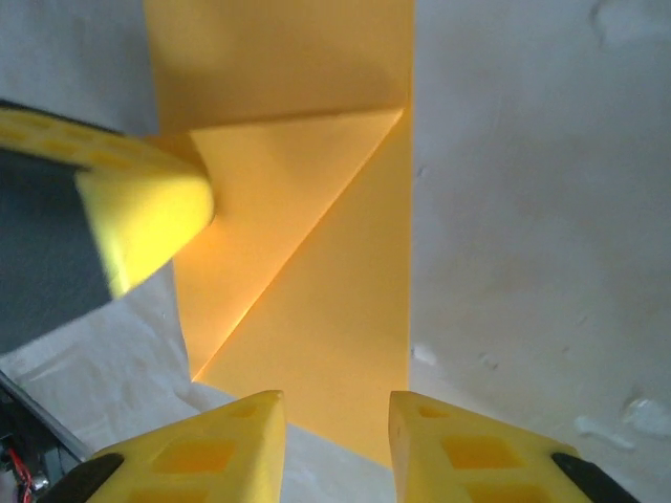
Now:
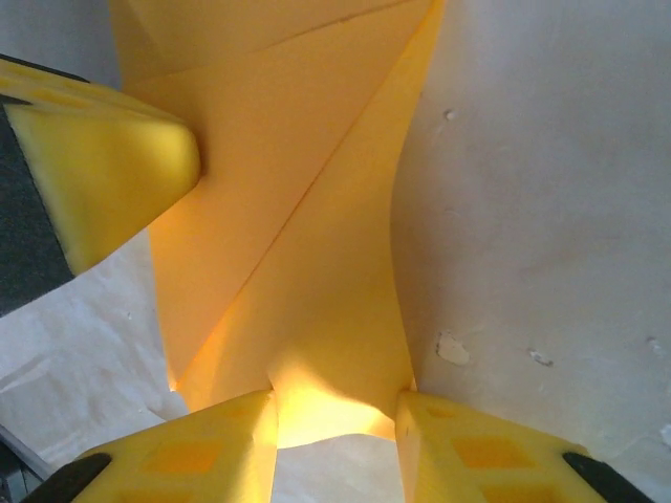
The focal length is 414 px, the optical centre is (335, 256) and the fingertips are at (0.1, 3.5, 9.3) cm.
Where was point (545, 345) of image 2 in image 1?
[492, 352]
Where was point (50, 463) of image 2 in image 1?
[85, 442]
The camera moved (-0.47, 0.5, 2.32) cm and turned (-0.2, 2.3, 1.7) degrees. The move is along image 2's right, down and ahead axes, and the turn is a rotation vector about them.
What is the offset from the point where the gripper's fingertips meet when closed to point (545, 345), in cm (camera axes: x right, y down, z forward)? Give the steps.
Same point in image 1: (492, 352)
Lens distortion: small
Corrected for the turn = (492, 352) rotated by (0.2, -2.3, -1.7) degrees = (476, 345)
Disparity in x = 476 - 545 = -69 px
Pixels from centre = 476 - 335 = 141 px
Depth = (focal length * move right - pixels from centre * move ahead) / disparity = (414 * (-0.47) - 141 * 2.32) / (-69) = (-194.58 - 327.12) / (-69) = -521.7 / (-69) = 7.6 cm
Right of the camera = (x - centre x) * depth / focal length = (545 - 335) * 7.6 / 414 = 3.9 cm
Down from the camera = (y - centre y) * depth / focal length = (345 - 256) * 7.6 / 414 = 1.6 cm
From the fingertips = (right, down, depth) - fingertips = (3.9, 1.6, 7.6) - (0.1, 3.5, 9.3) = (3.8, -1.9, -1.7) cm
Would the fingertips close on that exact spot? no
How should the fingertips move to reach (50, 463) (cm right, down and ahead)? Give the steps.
Same point in image 1: (85, 442)
Lens distortion: small
Corrected for the turn = (85, 442) rotated by (0.2, -2.3, -1.7) degrees = (68, 453)
Disparity in x = 68 - 50 = 18 px
Pixels from centre = 68 - 335 = -267 px
Depth = (focal length * move right - pixels from centre * move ahead) / disparity = (414 * (-0.47) - (-267) * 2.32) / 18 = (-194.58 - (-619.44)) / 18 = 424.86 / 18 = 23.6 cm
Right of the camera: about -16.5 cm
Down from the camera: about 12.0 cm
From the fingertips = (right, down, depth) - fingertips = (-16.5, 12.0, 23.6) - (0.1, 3.5, 9.3) = (-16.6, 8.5, 14.3) cm
Would the fingertips close on that exact spot? no
